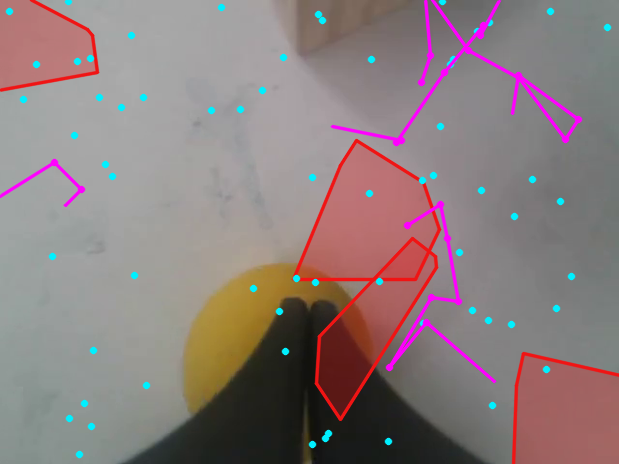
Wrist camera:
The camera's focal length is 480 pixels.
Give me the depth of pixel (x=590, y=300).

18.0 centimeters.

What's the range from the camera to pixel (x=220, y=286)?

17.6 centimeters.

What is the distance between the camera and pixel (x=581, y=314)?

18.0 centimeters.

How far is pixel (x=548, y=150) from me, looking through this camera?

17.5 centimeters.

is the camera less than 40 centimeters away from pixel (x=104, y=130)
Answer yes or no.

Yes.

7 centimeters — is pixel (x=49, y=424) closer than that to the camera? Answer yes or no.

No.

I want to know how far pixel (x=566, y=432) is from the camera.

18.3 centimeters.

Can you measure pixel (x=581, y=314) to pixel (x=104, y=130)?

18.7 centimeters.

